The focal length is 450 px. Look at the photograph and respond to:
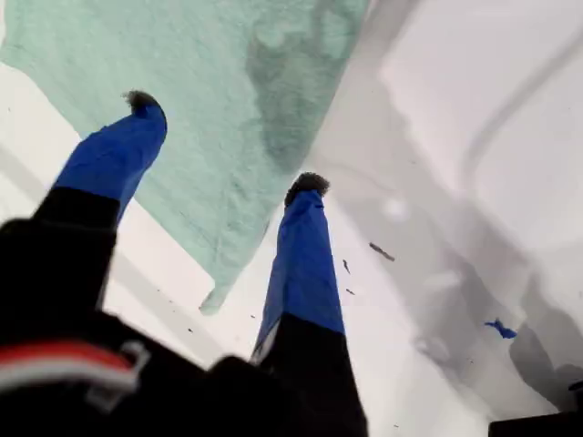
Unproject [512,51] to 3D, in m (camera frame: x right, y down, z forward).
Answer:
(0.078, -0.059, 0.157)

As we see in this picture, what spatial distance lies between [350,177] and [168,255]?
0.156 metres

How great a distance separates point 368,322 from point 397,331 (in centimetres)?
1.5

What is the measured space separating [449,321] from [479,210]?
2.30 inches

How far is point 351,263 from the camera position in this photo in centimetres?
22.1

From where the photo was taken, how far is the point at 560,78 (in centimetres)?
15.5

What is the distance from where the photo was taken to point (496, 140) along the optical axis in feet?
0.561

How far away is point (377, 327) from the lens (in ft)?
0.757

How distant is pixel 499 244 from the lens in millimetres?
186

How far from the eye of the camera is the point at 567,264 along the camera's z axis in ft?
0.586

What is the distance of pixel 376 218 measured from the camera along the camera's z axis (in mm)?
205

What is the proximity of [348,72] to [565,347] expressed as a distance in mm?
148

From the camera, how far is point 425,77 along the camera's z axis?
6.77 inches

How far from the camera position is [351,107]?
188mm

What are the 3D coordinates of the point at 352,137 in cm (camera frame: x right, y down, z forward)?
(2.7, -3.6, 19.3)

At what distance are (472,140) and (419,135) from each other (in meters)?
0.020

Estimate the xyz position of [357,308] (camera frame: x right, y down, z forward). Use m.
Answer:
(0.036, 0.046, 0.231)
